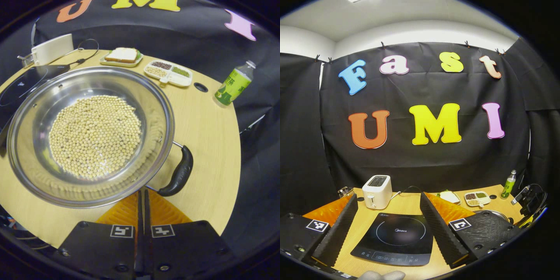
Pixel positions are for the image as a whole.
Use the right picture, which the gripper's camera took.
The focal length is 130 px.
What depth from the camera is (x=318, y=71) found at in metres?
0.65

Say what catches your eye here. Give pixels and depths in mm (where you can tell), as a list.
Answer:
- green-labelled bottle (508, 185)
- cooktop (396, 239)
- white toaster (378, 191): 531 mm

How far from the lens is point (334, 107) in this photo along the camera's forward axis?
0.80 meters

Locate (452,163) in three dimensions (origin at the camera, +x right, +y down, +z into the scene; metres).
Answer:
(0.233, 0.182, 0.841)

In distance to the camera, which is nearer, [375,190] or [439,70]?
[375,190]

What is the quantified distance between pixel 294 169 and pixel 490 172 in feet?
4.66

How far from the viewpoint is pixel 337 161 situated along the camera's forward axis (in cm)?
81.7

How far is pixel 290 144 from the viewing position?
0.47 m

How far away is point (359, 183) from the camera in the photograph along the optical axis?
2.775 feet

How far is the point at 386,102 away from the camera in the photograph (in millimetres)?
828

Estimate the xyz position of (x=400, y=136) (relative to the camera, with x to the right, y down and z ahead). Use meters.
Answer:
(-0.132, -0.029, 0.848)

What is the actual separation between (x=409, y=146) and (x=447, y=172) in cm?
34.3

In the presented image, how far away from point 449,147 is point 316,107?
1071 millimetres

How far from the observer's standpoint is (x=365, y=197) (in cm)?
53.3

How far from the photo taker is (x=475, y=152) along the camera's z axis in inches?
33.01

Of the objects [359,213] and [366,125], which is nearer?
[359,213]

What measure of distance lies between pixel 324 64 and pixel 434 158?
1.41 meters
